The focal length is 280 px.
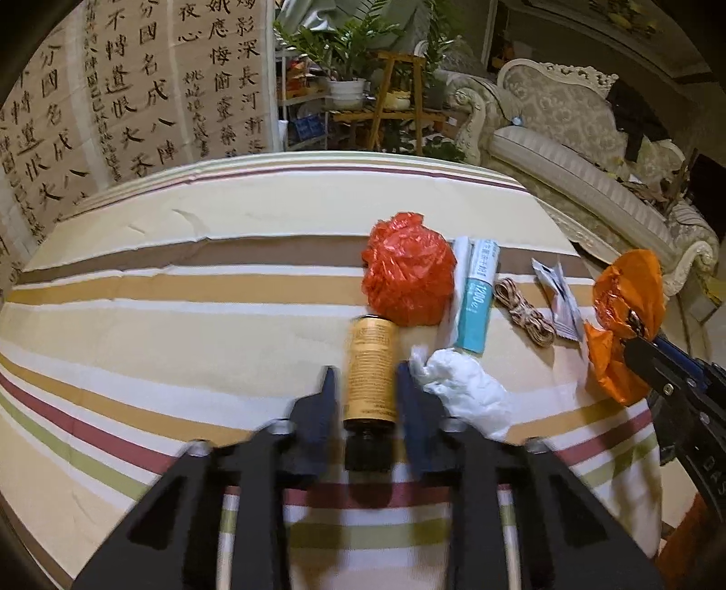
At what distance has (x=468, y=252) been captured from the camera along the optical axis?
181mm

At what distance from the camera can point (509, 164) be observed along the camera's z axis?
123.3 cm

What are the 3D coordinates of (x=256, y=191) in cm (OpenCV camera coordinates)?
(-10.9, -11.1, 24.1)

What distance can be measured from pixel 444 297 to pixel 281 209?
159mm

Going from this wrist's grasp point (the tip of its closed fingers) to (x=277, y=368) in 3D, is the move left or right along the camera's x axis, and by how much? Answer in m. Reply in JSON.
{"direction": "left", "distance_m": 0.046}

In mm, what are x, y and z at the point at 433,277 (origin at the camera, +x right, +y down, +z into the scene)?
(32, -13, 131)

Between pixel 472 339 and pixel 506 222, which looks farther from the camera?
pixel 506 222

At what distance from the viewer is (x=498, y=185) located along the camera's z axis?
29.0cm

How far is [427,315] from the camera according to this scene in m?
0.142

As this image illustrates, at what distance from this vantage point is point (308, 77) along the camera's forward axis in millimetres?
1009

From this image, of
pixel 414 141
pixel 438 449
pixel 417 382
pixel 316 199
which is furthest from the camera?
pixel 414 141

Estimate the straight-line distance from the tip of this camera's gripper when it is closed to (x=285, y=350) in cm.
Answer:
4.6

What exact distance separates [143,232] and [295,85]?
1240 mm

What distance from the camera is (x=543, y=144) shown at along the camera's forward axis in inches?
42.20

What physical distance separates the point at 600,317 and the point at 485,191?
20.3cm

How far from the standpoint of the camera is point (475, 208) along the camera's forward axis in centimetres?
24.5

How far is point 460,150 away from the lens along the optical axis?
4.461 ft

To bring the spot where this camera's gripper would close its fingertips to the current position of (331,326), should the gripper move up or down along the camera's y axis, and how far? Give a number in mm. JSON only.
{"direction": "up", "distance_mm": 23}

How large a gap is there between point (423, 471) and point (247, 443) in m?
0.051

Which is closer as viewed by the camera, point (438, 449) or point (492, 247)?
point (438, 449)

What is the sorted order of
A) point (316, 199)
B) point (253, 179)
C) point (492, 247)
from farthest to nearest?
point (253, 179) → point (316, 199) → point (492, 247)

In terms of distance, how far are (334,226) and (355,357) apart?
12.2cm

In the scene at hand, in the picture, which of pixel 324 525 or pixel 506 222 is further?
pixel 506 222

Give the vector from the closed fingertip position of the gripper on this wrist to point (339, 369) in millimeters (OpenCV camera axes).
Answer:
(-14, -2, 7)

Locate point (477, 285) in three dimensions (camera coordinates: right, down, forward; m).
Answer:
(0.071, -0.013, 0.169)

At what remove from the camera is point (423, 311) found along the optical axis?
0.139 metres

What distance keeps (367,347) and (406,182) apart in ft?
0.680
